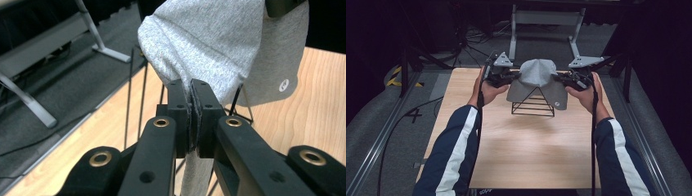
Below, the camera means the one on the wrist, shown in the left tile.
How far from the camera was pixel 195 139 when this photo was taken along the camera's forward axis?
92mm

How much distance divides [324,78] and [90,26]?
66.61 inches

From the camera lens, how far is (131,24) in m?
2.091

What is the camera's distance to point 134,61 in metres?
1.631

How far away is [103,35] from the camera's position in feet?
6.549

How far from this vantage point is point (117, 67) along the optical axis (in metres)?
1.597

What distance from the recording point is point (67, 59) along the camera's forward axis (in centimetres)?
177.7

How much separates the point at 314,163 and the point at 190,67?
10.3cm

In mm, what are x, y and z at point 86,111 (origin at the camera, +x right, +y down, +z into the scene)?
(-619, 96, 1306)

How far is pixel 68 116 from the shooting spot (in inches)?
51.00

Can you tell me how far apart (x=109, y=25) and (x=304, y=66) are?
7.131 feet

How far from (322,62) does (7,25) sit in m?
1.995

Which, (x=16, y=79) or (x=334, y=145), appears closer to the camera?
(x=334, y=145)

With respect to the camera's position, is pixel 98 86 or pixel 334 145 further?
pixel 98 86

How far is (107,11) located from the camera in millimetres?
2109

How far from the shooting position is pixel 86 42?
1.941 meters

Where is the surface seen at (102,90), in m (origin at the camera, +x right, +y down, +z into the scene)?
(-0.559, -0.059, 1.430)

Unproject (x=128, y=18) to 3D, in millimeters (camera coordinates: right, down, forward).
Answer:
(-555, -987, 2225)

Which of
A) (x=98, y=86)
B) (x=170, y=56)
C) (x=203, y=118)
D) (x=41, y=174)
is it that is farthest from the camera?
(x=98, y=86)

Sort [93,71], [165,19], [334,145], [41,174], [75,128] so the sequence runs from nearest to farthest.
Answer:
[165,19]
[334,145]
[41,174]
[75,128]
[93,71]

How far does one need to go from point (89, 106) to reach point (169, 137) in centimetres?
141.0

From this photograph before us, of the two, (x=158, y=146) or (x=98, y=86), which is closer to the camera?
(x=158, y=146)

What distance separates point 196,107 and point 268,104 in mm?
326
